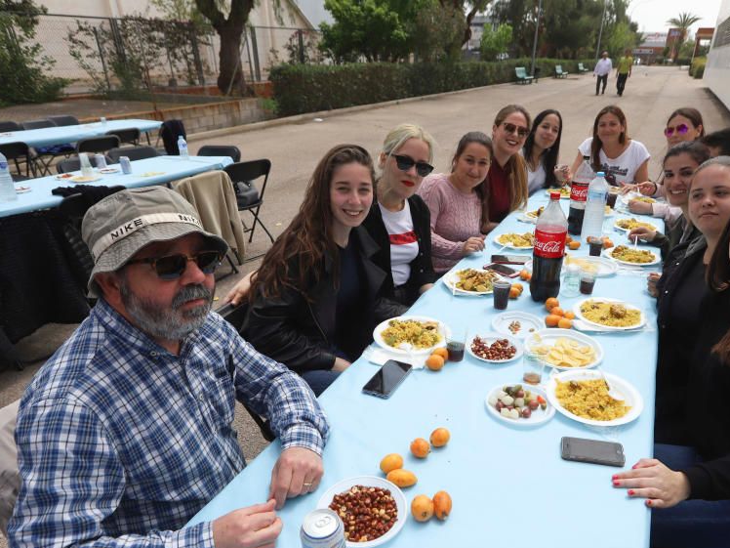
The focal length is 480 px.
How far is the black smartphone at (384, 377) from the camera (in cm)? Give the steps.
Edge pixels: (402, 362), (371, 396)
True span parallel to the image plane ≈ 19.9 cm
Span in the image = √((402 - 371)² + (396 - 362)²) = 46 px
Distance from the camera = focal length · true span / span in the image = 480 · 19.9 / 46 = 207.7 cm
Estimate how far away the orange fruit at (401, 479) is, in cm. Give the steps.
Edge pixels: (389, 471), (415, 484)
True span parallel to the image plane ≈ 9.4 cm
Span in the image = √((415 - 389)² + (484 - 471)²) = 29 px
Distance from the camera = focal length · true span / span in the image = 480 · 9.4 / 29 = 155.6 cm
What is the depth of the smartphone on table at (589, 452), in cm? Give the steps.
Edge pixels: (560, 447), (624, 455)
True span parallel to the image plane ≈ 22.8 cm
Span in the image = √((624 - 560)² + (455 - 447)²) = 64 px
Distance from the camera = focal length · true span / span in the image = 480 · 22.8 / 64 = 171.0 cm
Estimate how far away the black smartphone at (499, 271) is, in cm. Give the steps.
Edge pixels: (487, 264), (518, 276)
True span parallel to the image plane ≈ 23.4 cm
Span in the image = √((518 - 487)² + (276 - 264)²) = 33 px
Distance from the camera = focal length · true span / span in the image = 480 · 23.4 / 33 = 340.4 cm
